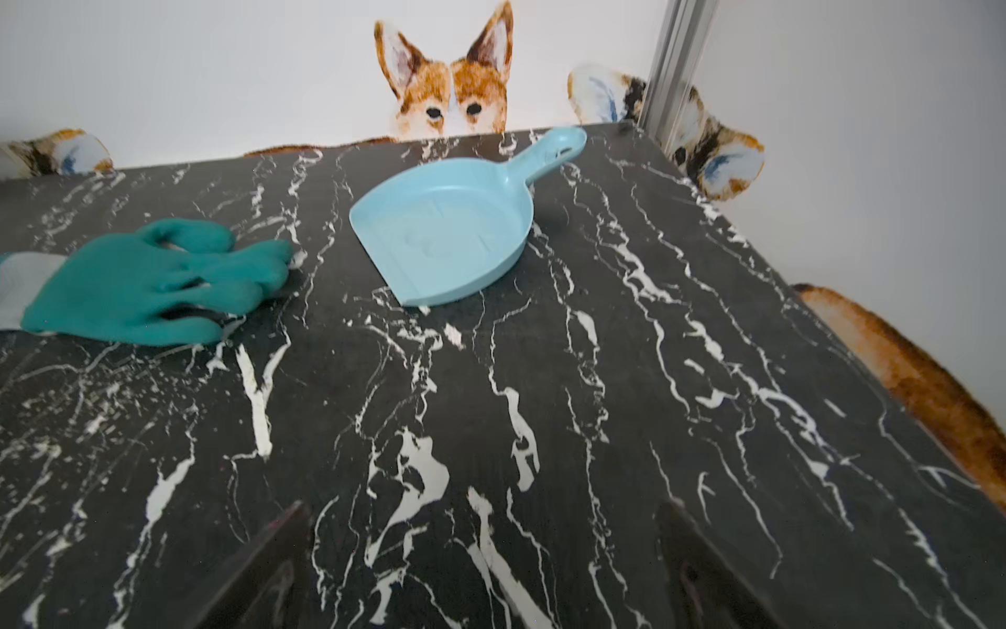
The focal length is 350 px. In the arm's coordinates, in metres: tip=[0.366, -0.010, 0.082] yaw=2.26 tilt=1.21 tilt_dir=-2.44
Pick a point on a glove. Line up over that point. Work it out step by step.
Glove: at (106, 295)
Going straight down, the gripper lands at: (495, 574)
Offset right in the picture ≈ -0.253 m
Offset up in the picture ≈ 0.136 m
Picture right, in the arm's axes = (cos(yaw), sin(yaw)) = (cos(2.26), sin(2.26)) = (-0.636, 0.772)
Picture up, in the arm's axes = (-sin(yaw), cos(yaw)) = (-0.772, -0.636)
Move = offset right · picture right + offset up · picture up = -0.253 · (-0.636, 0.772) + 0.136 · (-0.772, -0.636) = (0.056, -0.282) m
Goal = tip + move = (0.366, -0.010) + (0.056, -0.282) = (0.422, -0.292) m
Distance to move = √(0.056² + (-0.282)²) = 0.288 m
Lined up before moving (within 0.02 m)? 0.288 ≥ 0.02, so no
